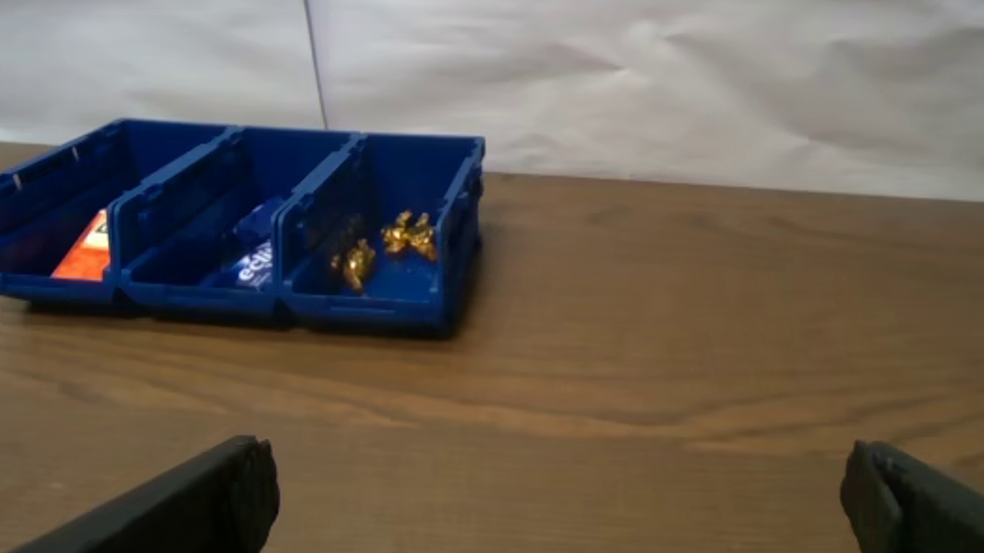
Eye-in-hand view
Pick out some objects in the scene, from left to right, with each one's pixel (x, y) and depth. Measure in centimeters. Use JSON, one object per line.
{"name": "orange candy packet", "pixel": [88, 258], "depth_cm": 39.4}
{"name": "blue candy wrapper", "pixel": [254, 269], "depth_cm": 40.3}
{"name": "gold wrapped candy", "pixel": [355, 266], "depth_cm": 43.0}
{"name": "gold wrapped candy", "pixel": [402, 236], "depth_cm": 47.0}

